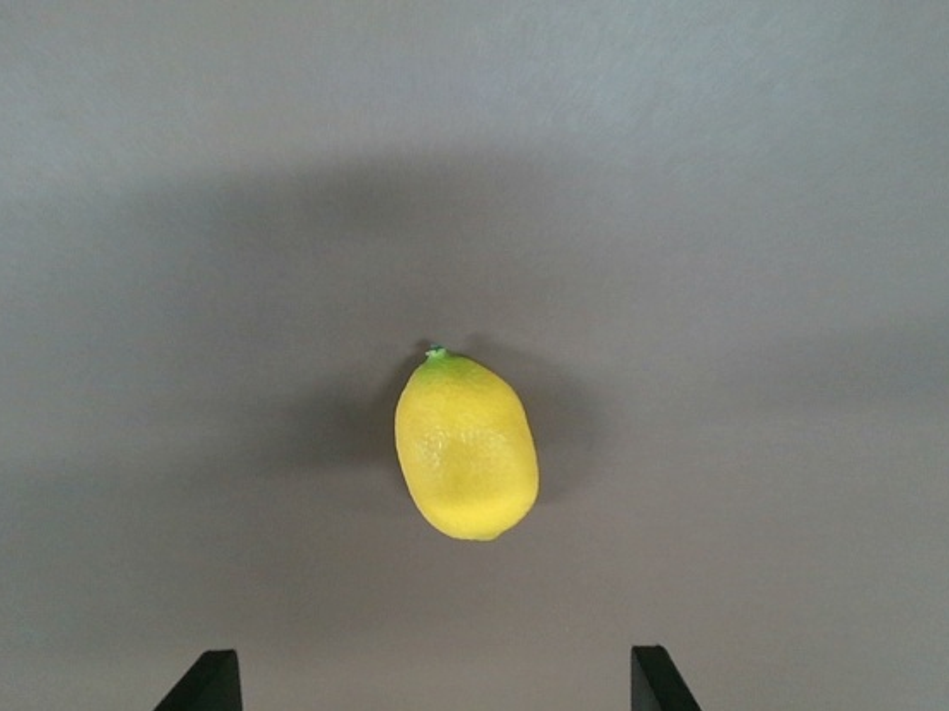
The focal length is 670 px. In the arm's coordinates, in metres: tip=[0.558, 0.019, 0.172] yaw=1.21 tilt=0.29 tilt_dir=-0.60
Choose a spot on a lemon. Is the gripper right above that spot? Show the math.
Lemon: at (467, 455)
Going straight down, the gripper lands at: (475, 429)
Error right in the picture: about -0.002 m
Error up in the picture: about -0.011 m
Picture right, in the arm's axes = (cos(yaw), sin(yaw)) = (cos(1.21), sin(1.21)) = (0.353, 0.936)
Picture up, in the arm's axes = (-sin(yaw), cos(yaw)) = (-0.936, 0.353)
Move = error right * picture right + error up * picture up = -0.002 * (0.353, 0.936) + (-0.011) * (-0.936, 0.353) = (0.010, -0.006) m
New position = tip + move = (0.558, 0.019) + (0.010, -0.006) = (0.568, 0.013) m
Distance to move = sqrt(0.010^2 + (-0.006)^2) = 0.012 m
Lined up (within 0.02 m)? 0.012 < 0.02, so yes
